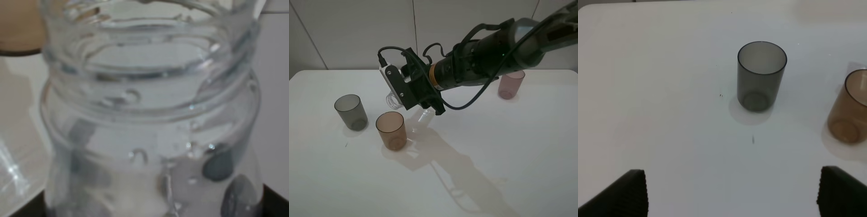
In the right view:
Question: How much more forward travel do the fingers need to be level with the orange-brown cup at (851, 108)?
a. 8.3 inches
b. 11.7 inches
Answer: a

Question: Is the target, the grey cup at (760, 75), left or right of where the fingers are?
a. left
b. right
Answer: b

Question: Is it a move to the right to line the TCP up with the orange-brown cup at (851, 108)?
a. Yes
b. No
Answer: a

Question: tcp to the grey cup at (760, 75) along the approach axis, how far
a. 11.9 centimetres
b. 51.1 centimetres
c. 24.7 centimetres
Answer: c

